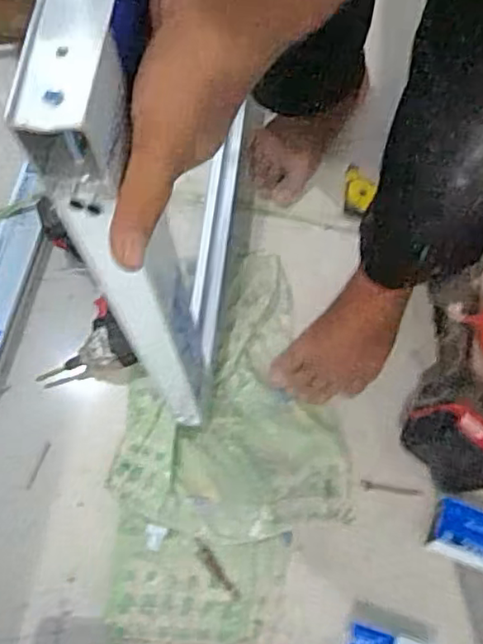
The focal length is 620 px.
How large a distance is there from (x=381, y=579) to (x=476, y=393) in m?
0.236

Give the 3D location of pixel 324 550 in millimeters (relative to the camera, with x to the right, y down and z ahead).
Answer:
(96, 264, 731)

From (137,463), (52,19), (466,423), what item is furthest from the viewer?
(137,463)

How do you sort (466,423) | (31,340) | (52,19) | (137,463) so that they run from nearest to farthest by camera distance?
(52,19) → (466,423) → (137,463) → (31,340)

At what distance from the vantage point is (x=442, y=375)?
745 millimetres

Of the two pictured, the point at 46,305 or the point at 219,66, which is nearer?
the point at 219,66

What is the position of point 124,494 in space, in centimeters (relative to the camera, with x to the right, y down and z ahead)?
(-14.2, 20.8, 75.0)

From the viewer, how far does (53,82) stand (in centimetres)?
25.3

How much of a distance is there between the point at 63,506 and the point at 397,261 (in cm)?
49.4

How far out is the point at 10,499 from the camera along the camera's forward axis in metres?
0.762

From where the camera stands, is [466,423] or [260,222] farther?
[260,222]

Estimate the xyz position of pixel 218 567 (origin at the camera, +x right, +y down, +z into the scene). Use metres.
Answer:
(-0.027, 0.283, 0.721)

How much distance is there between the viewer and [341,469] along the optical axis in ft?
2.536

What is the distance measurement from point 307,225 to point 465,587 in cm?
50.0

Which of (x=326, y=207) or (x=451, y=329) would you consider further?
(x=326, y=207)

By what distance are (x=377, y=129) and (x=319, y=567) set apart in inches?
26.02

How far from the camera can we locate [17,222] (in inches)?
33.71

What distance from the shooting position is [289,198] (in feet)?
2.986

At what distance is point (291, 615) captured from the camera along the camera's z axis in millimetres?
699

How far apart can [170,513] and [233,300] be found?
11.30 inches

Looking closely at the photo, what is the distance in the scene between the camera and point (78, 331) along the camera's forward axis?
34.12 inches

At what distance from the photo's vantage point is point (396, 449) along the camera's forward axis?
2.582ft

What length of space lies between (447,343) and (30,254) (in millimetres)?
561
